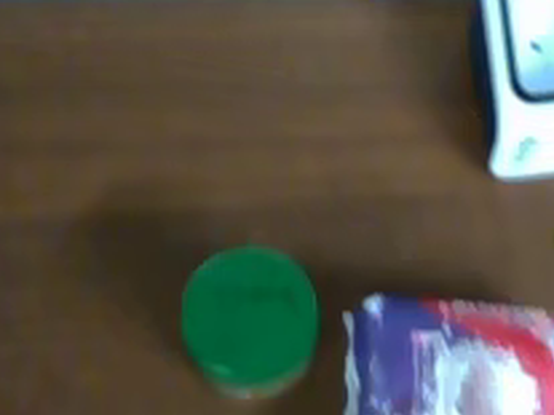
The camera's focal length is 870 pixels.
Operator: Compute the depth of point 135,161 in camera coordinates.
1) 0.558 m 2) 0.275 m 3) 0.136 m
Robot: 1
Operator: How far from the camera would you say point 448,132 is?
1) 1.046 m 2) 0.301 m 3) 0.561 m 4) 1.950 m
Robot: 3
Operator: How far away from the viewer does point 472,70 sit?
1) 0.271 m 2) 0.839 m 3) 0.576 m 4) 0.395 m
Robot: 3
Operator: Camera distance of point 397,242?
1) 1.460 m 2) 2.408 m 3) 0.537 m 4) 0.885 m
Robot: 3
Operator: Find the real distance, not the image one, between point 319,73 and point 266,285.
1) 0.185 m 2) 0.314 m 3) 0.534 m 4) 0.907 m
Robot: 1
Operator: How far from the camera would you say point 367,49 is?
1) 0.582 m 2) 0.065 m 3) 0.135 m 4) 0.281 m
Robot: 1
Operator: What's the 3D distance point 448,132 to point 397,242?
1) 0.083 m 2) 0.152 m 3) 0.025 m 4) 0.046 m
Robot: 1
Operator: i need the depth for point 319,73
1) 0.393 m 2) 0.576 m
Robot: 2
